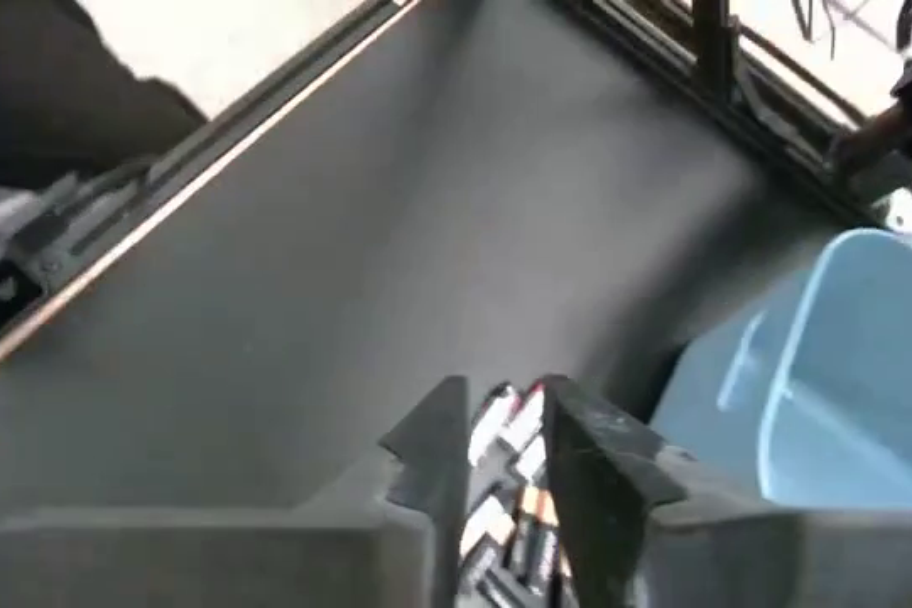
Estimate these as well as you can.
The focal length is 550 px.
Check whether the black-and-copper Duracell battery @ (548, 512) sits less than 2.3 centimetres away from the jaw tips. No.
